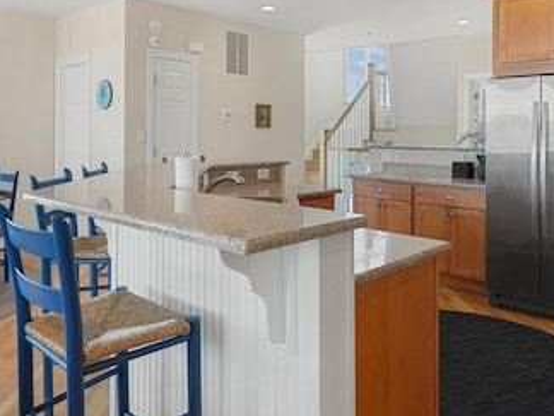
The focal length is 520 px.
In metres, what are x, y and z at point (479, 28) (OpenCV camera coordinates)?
(2.52, -2.24, 6.14)

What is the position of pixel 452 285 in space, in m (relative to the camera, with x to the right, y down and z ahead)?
(1.52, 0.64, 4.60)

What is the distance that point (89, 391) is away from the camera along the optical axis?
2.93 meters

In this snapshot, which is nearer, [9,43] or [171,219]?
[171,219]

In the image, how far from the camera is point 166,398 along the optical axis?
1.98 metres

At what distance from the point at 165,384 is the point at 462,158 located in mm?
3722

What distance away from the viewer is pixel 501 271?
13.1 ft

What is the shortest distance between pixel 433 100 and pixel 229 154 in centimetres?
380

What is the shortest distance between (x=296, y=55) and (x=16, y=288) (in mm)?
5560

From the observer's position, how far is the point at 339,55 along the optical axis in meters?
9.35

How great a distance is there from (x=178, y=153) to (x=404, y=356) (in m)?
4.22

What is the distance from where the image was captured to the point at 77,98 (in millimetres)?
5687

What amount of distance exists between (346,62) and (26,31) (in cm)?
557

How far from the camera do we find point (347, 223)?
1.26 metres

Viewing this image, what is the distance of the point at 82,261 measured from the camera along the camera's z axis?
2874mm

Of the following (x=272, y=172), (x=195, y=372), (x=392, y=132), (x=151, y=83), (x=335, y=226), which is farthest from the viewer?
(x=392, y=132)

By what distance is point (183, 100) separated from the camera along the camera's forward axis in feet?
18.1

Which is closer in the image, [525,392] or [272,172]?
[525,392]

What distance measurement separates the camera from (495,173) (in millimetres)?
3907

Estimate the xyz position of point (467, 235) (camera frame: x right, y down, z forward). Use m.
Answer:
(1.58, 0.21, 4.33)

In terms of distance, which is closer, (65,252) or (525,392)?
(65,252)

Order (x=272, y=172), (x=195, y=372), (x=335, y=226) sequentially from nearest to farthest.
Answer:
(x=335, y=226) → (x=195, y=372) → (x=272, y=172)

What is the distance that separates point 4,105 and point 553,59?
5.33 metres
